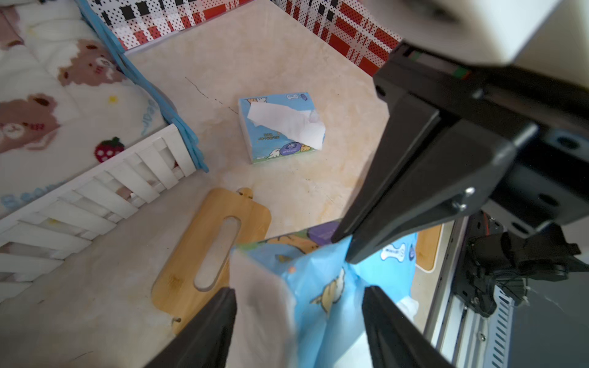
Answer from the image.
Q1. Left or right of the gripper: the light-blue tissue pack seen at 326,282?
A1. Right.

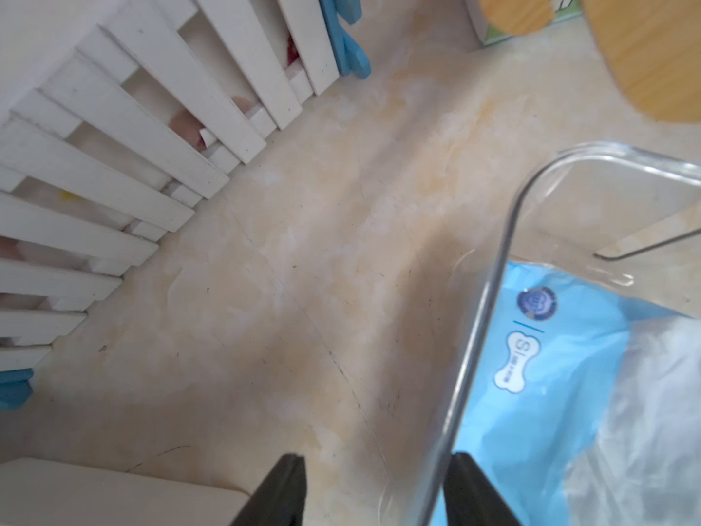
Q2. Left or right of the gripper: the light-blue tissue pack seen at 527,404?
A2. Right.

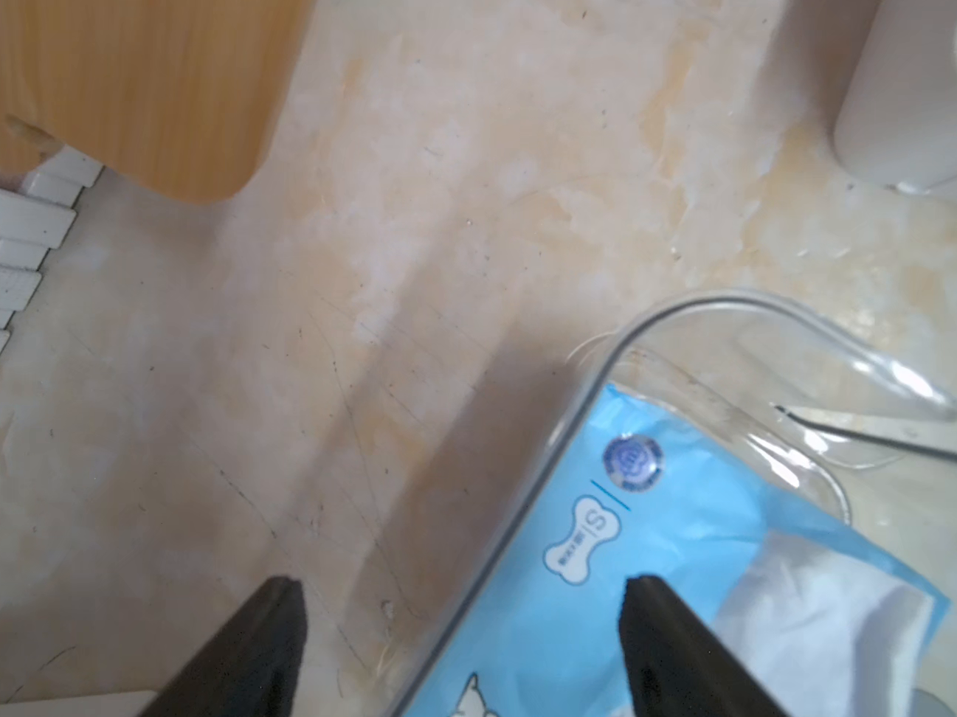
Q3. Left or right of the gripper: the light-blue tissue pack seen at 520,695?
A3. Right.

